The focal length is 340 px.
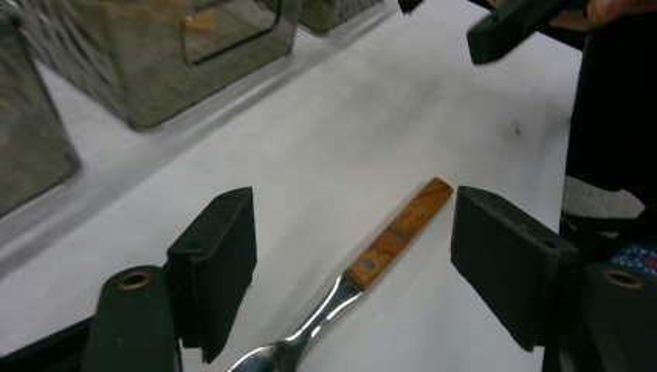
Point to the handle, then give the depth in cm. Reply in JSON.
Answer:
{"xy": [399, 231], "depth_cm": 18.0}

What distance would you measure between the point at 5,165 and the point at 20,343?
68mm

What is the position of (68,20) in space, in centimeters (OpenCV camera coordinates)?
(-12.2, -7.8, 15.7)

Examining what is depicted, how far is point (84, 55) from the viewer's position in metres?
0.170

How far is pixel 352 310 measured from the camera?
0.525ft

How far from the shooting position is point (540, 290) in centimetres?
6.7

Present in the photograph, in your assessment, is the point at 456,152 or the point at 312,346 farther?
the point at 456,152

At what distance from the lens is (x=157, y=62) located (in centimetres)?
17.0

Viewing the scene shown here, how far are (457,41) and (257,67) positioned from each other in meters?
0.255

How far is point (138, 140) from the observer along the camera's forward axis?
0.189 m

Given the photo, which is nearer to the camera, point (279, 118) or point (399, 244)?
point (399, 244)

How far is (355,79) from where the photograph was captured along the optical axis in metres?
0.282

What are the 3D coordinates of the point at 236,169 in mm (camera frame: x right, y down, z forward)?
(-53, -10, 194)

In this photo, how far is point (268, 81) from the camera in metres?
0.251

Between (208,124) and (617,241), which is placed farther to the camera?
(617,241)

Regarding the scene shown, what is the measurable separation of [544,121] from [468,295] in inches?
8.86

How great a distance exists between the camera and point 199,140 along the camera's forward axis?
0.657 ft

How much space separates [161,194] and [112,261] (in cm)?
4.0
